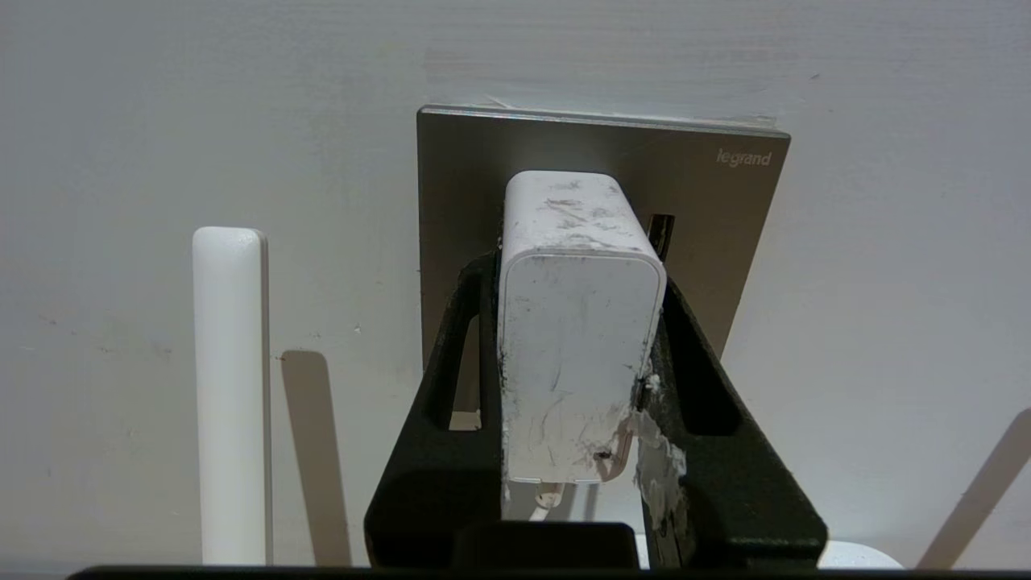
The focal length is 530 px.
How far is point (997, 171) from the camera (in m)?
0.152
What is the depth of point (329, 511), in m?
0.208
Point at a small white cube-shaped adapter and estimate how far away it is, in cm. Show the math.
Location: (581, 276)
Edge pixels: (499, 325), (655, 329)
Apparent size = sqrt((655 - 499)^2 + (329 - 325)^2) = 156 px
Actual size: about 3.0 cm
Distance from the camera = focal length * actual size / apparent size = 530 * 3.0 / 156 = 10.2 cm
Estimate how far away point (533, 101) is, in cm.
13.9
